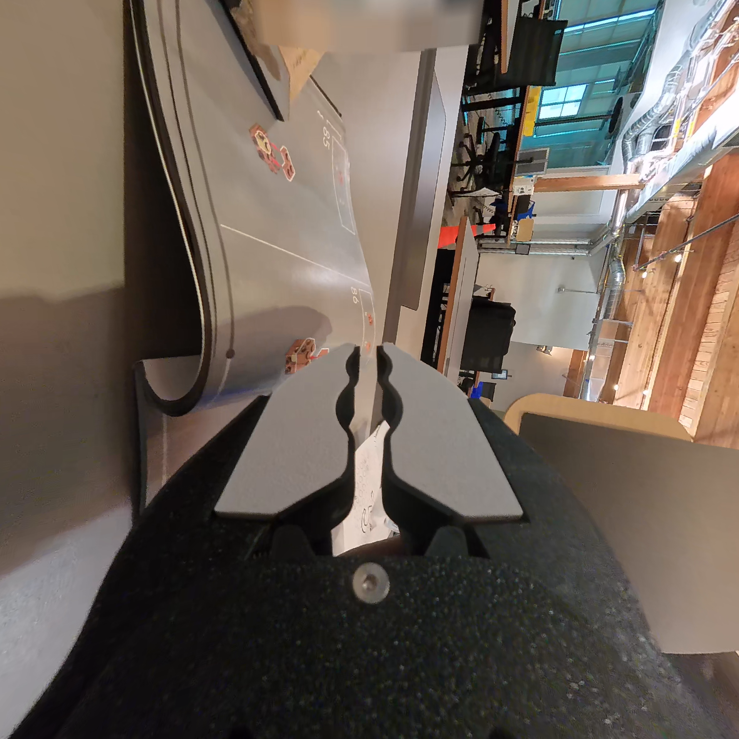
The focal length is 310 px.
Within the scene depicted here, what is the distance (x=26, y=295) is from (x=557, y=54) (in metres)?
3.421

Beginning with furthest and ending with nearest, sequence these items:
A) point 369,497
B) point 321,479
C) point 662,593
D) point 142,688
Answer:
point 662,593 > point 369,497 > point 321,479 > point 142,688

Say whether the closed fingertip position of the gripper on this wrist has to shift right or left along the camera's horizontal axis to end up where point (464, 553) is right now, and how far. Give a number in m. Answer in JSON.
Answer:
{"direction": "right", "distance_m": 0.018}

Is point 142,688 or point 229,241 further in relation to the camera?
point 229,241

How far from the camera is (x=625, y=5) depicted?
469.6 centimetres

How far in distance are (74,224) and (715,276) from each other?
6.306m

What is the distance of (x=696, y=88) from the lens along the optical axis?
439.0 cm

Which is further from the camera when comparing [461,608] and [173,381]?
[173,381]

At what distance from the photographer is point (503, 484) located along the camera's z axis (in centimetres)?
7.0

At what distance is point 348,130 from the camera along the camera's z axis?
0.210 metres

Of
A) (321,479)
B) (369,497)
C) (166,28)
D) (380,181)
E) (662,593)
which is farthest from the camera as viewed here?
(662,593)

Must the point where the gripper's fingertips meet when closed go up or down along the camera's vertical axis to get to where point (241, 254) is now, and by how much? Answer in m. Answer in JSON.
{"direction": "up", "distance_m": 0.030}

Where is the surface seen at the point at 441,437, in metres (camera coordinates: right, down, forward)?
(0.019, 0.018, 0.082)

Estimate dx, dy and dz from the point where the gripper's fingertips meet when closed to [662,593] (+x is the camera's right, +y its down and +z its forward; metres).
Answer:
(0.393, 0.311, 0.272)

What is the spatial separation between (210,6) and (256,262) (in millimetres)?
92

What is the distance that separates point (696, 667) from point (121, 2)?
377.7 centimetres

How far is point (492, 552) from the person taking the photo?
5.8 cm

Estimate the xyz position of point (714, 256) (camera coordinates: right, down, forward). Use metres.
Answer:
(4.587, -1.509, 4.126)

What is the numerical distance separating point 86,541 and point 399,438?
11.6cm

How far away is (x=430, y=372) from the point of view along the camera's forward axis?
10.7 cm

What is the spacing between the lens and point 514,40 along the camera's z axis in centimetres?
223.6

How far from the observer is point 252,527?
0.061 metres

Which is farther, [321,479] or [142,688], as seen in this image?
[321,479]

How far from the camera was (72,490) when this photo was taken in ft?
0.331

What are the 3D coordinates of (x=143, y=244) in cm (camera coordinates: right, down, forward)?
(-7.8, -4.3, 10.7)

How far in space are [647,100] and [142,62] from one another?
7.904 meters

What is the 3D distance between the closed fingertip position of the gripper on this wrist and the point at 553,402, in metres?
0.379
